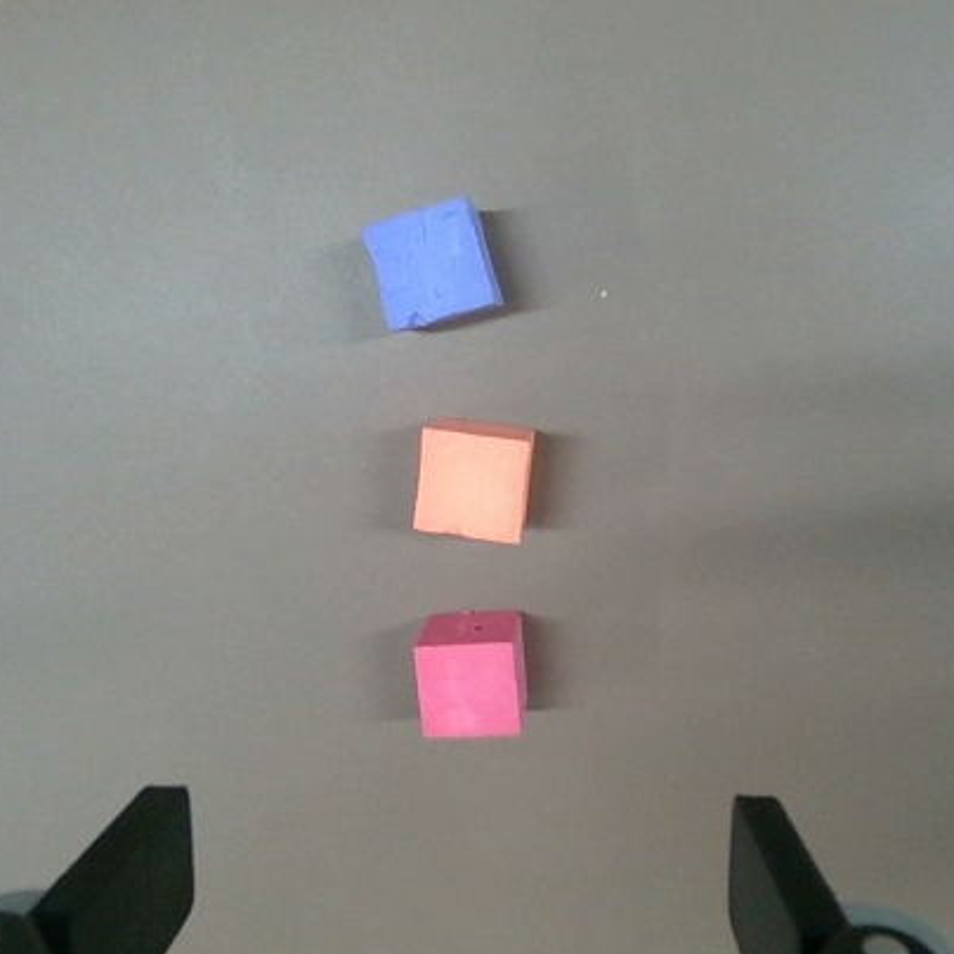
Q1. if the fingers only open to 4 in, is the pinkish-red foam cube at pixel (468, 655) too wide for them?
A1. No

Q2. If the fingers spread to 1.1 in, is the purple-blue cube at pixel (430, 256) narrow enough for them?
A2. No

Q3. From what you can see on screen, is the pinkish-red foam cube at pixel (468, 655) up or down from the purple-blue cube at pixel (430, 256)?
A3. Down

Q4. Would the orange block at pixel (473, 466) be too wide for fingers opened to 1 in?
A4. Yes

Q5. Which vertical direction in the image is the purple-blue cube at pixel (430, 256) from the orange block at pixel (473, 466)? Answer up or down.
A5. Up

